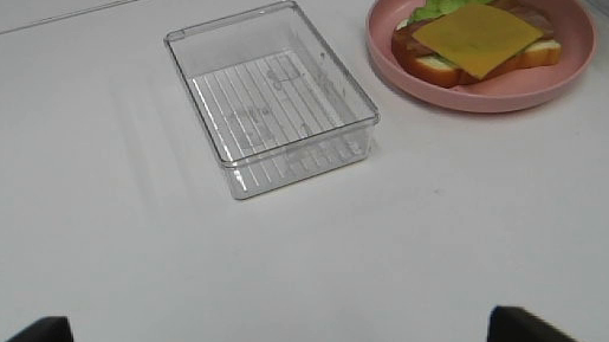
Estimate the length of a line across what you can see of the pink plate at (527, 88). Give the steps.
Actual size ≈ 20.3 cm
Edges: (368, 40), (595, 40)
Apparent size = 595 - 368 = 227 px
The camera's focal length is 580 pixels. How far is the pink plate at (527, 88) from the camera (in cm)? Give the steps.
Distance from the camera = focal length · actual size / apparent size = 580 · 20.3 / 227 = 51.9 cm
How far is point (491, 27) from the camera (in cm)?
54.4
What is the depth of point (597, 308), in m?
0.391
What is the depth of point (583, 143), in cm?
48.9
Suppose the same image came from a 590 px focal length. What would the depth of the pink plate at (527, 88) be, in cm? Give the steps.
Distance from the camera = focal length · actual size / apparent size = 590 · 20.3 / 227 = 52.8 cm
